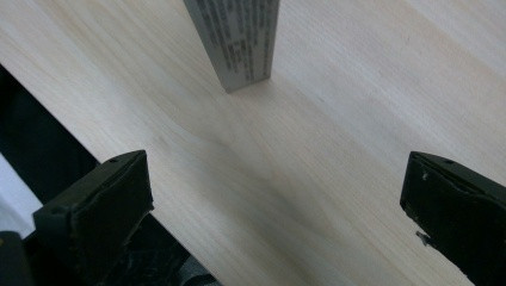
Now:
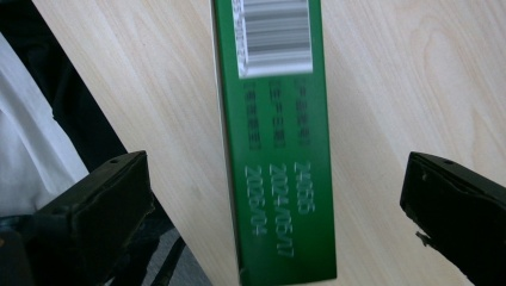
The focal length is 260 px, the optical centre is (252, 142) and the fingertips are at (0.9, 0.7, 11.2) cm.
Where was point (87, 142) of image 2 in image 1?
[27, 151]
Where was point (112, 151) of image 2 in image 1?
[64, 159]
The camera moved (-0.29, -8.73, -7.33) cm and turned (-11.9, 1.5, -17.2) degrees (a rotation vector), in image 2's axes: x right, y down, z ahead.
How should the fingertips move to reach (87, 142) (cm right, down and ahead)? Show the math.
In image 1: (27, 151)
Lens distortion: small
Corrected for the turn = (27, 151) rotated by (11.9, -1.5, 17.2) degrees = (21, 24)
Shift in y = 24 - 142 = -118 px
Pixels from centre = 24 - 142 = -118 px
Depth = (focal length × move down - pixels from centre × move ahead) / shift = (260 × (-8.73) - (-118) × (-7.33)) / (-118) = (-2269.8 - 864.94) / (-118) = -3134.74 / (-118) = 26.6 cm
Right of the camera = (x - centre x) × depth / focal length = (87 - 252) × 26.6 / 260 = -16.9 cm
Down from the camera = (y - centre y) × depth / focal length = (142 - 142) × 26.6 / 260 = 0.0 cm
From the fingertips = (right, down, depth) - fingertips = (-16.9, 0.0, 26.6) - (0.9, 0.7, 11.2) = (-17.8, -0.7, 15.4) cm
If I closed now, would that point be between the fingertips? no
